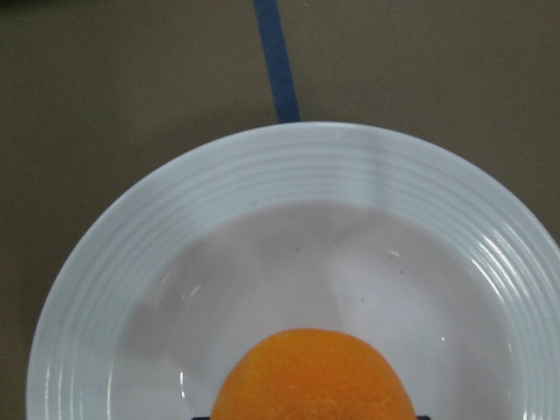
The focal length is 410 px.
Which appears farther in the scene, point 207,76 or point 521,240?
point 207,76

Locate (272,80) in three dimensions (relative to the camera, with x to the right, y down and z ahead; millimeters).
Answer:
(-3, -58, 180)

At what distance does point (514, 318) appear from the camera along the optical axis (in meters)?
0.157

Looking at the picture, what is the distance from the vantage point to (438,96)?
18.2cm

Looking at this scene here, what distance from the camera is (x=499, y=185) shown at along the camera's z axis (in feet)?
0.489

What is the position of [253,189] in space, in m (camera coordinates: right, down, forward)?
(-0.010, -0.008, 0.152)

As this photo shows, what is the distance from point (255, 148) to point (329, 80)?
0.057 meters

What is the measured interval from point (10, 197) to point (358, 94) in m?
0.163

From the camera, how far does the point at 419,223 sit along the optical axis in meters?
0.157

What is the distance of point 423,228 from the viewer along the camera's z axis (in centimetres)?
15.8

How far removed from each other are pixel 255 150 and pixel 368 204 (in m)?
0.048

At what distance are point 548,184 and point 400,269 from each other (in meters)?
0.082

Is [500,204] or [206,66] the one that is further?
[206,66]

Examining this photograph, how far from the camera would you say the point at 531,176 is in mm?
185

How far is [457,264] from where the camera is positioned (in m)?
0.160

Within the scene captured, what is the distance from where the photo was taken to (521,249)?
15.1 centimetres

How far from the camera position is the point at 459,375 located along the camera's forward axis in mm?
173

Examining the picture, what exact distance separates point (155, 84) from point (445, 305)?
157 mm

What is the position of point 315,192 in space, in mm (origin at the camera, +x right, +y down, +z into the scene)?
(13, -7, 154)

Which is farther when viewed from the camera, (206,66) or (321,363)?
(206,66)

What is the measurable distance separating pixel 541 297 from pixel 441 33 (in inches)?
4.62
